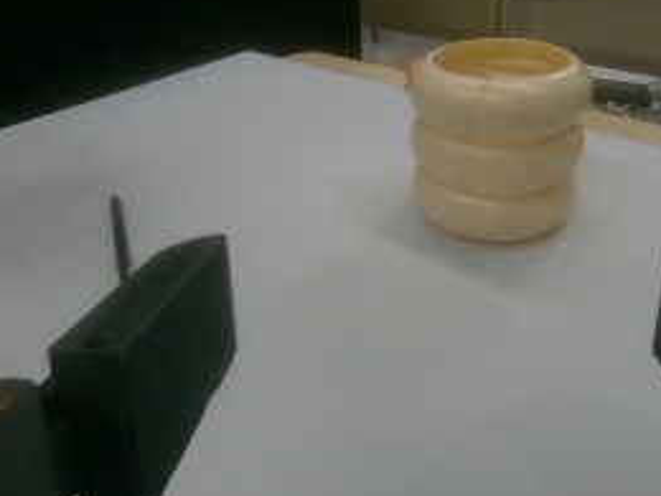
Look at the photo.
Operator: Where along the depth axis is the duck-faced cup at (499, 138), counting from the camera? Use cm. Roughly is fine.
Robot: approx. 29 centimeters
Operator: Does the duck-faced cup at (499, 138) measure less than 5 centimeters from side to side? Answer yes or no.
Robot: no
